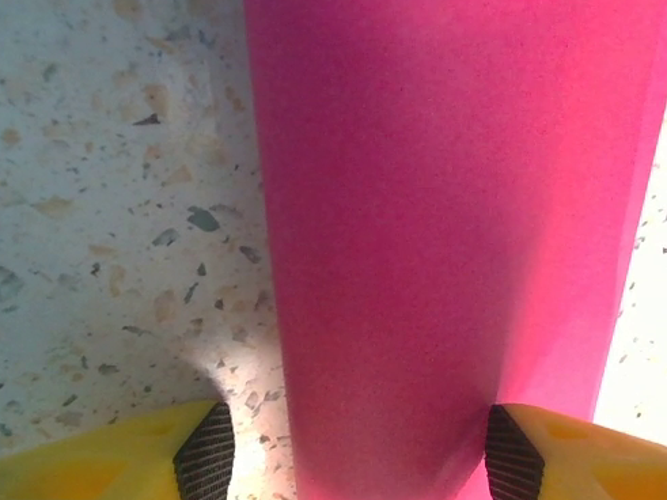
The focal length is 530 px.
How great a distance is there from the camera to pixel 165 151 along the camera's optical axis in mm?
72

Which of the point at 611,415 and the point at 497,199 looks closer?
the point at 497,199

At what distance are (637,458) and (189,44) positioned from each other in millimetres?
79

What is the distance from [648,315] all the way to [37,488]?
0.134 m

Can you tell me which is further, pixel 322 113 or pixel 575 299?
pixel 575 299

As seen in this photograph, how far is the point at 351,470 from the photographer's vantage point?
0.102m

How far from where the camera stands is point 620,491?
6.7cm

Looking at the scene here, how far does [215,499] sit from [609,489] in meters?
0.058

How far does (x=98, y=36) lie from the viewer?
6.4 cm

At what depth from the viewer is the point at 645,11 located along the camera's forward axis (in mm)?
88

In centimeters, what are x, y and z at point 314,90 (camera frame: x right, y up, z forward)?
(-0.3, 2.2, 7.2)

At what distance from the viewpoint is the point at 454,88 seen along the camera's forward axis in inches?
3.05

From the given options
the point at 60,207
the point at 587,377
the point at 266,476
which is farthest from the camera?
the point at 587,377

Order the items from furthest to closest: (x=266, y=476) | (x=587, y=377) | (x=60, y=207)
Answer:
(x=587, y=377) > (x=266, y=476) > (x=60, y=207)

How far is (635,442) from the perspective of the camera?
0.234 ft

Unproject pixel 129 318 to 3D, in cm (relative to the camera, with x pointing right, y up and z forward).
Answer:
(-3.1, -1.0, 8.1)

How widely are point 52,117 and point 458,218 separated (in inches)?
2.37

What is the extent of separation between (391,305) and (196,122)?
0.042 m

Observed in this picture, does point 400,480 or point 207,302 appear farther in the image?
point 400,480

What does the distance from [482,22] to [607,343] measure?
88 millimetres

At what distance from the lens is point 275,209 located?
0.080 metres

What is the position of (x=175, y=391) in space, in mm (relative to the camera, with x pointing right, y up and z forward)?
(-26, -23, 89)

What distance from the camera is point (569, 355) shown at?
117mm
